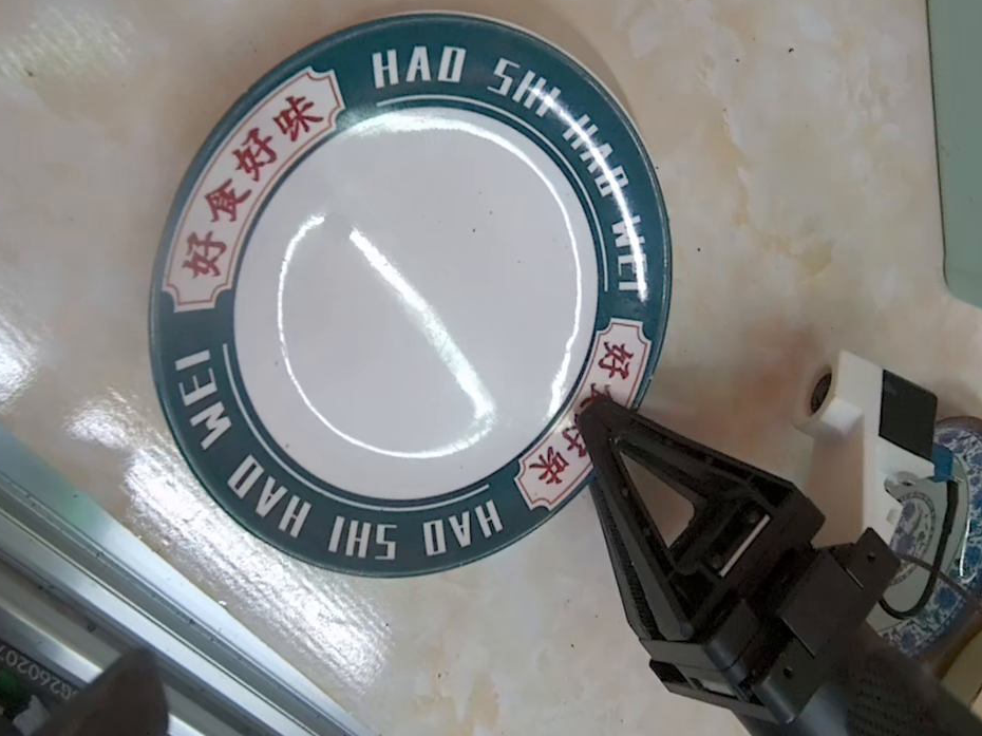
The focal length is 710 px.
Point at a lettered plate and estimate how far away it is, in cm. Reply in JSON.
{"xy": [411, 277], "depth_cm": 24.8}
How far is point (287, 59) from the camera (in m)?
0.214
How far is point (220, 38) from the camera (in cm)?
20.9
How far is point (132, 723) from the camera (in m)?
0.087
